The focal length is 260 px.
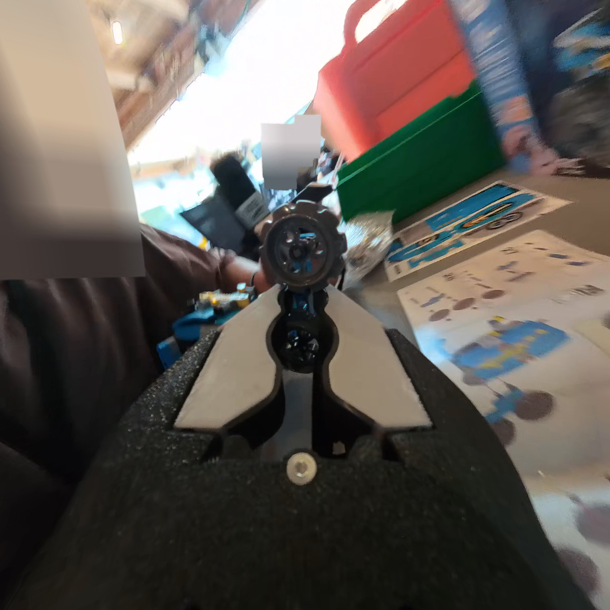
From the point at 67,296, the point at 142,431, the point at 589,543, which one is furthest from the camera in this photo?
the point at 67,296

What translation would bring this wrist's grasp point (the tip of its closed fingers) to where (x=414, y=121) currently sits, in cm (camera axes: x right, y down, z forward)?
(21.8, -34.9, 35.4)

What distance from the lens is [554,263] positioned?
185mm

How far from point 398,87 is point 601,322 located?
1.822ft

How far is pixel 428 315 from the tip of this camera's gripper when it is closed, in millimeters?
125

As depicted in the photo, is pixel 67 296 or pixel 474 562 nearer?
pixel 474 562

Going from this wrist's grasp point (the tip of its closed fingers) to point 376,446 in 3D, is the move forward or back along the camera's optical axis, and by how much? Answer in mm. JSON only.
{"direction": "back", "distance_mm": 94}

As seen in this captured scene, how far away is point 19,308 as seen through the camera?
238 mm

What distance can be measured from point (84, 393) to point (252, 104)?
5332 mm

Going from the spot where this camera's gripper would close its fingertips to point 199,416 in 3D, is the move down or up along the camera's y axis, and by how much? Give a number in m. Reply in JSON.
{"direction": "down", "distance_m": 0.044}

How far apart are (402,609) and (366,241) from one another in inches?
12.56

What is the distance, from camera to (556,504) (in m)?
0.096

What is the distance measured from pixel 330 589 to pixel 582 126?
354 millimetres

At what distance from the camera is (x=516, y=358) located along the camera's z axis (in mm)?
137

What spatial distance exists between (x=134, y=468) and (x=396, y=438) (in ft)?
0.193

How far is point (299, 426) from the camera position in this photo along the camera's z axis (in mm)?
206

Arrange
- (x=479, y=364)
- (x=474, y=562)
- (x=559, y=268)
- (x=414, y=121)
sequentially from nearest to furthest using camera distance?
(x=474, y=562) < (x=479, y=364) < (x=559, y=268) < (x=414, y=121)

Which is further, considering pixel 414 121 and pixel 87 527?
pixel 414 121

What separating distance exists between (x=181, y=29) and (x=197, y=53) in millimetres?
497

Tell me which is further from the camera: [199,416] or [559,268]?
[559,268]

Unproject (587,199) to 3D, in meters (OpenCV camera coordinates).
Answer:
(0.246, -0.092, 0.223)

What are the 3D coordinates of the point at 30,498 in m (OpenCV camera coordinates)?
(-0.232, 0.164, 0.216)

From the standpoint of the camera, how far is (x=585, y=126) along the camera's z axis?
0.709 feet

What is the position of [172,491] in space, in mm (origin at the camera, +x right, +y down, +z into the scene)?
(-25, 35, 48)

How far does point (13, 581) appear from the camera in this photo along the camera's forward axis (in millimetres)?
205

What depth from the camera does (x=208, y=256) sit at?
435 mm

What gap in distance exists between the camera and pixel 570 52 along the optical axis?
0.636 feet
